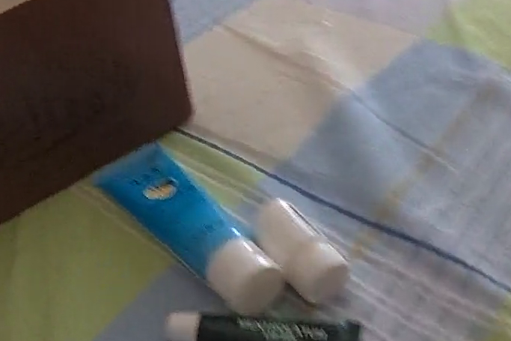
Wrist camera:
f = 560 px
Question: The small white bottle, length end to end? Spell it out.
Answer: Two inches.

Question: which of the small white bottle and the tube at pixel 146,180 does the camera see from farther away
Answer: The tube.

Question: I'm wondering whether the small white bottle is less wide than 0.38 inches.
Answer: No.

